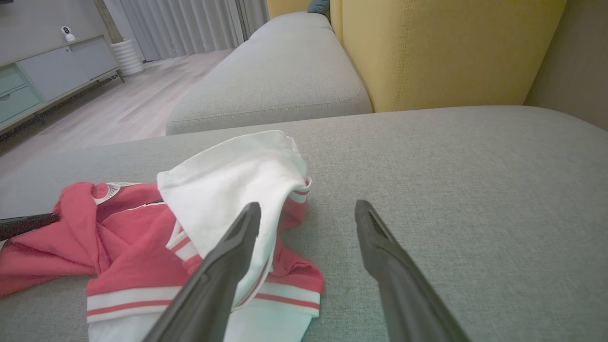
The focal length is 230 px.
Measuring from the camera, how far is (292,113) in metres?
0.57

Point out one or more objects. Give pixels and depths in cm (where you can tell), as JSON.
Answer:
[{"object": "shirt", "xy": [132, 237]}, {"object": "yellow backrest", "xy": [451, 52], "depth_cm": 42.7}]

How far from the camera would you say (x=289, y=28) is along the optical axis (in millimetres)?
1461

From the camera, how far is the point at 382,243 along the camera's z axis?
3.29 inches

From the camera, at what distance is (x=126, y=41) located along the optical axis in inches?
105.22

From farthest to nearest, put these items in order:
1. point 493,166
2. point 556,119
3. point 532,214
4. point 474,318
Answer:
1. point 556,119
2. point 493,166
3. point 532,214
4. point 474,318

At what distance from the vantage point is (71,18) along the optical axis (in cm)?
228.4

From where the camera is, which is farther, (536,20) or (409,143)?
(536,20)

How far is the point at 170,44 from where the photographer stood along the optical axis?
3.35 meters

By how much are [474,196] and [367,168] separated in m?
0.11

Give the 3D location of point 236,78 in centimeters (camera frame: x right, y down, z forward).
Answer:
(-20.3, -33.0, 68.8)

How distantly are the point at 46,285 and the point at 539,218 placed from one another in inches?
18.08

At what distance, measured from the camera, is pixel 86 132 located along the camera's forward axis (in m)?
1.58

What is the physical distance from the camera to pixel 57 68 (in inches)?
73.86

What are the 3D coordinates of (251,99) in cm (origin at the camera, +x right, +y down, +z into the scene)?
(-13.6, -23.3, 59.7)

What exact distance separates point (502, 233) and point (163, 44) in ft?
14.56

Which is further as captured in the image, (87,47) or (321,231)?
(87,47)

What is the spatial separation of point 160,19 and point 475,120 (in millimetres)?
4255
